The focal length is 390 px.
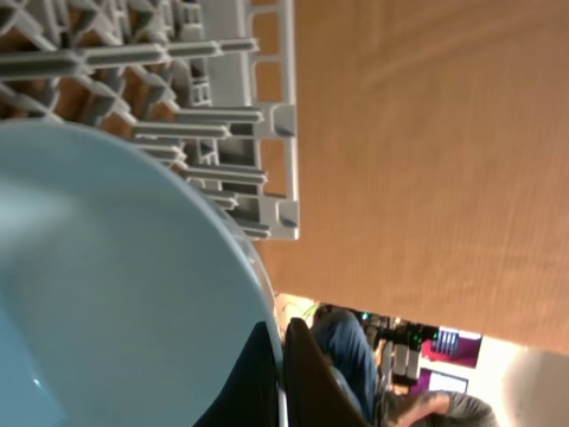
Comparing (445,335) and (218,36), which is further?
(445,335)

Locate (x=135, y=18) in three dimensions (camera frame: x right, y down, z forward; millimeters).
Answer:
(-108, -141, 271)

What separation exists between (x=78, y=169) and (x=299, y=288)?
49.3cm

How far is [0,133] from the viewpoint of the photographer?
95mm

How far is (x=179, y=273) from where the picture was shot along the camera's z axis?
125 mm

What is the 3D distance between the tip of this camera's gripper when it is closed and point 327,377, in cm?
3.2

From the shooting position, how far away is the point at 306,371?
67 millimetres

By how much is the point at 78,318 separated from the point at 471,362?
2645 millimetres

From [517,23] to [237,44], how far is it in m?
0.26

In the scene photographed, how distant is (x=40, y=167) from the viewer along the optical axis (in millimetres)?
107

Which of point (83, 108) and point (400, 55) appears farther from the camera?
point (400, 55)

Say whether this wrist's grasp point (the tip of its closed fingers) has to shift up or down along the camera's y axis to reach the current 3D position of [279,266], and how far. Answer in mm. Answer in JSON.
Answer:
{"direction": "down", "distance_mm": 44}

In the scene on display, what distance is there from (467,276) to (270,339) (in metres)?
0.45

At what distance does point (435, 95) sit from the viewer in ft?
1.33

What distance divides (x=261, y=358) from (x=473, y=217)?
1.394 feet

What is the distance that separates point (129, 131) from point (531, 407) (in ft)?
14.44

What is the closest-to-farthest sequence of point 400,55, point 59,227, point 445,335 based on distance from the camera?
point 59,227 < point 400,55 < point 445,335

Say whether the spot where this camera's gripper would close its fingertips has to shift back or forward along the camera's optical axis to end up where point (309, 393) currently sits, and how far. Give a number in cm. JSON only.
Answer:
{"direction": "back", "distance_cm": 3.5}

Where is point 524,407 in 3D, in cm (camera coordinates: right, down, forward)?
(217.3, 176.0, 356.6)

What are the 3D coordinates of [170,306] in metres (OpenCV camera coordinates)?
(-0.039, 0.031, 0.128)

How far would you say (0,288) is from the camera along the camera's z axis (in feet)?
0.40

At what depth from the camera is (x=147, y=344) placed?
0.13 m

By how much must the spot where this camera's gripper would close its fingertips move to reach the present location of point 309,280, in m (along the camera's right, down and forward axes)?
(0.040, 0.063, 0.469)

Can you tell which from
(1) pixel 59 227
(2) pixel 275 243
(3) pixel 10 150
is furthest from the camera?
(2) pixel 275 243

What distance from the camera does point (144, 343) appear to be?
13.2 centimetres

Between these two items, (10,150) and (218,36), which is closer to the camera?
(10,150)

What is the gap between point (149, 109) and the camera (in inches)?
11.59
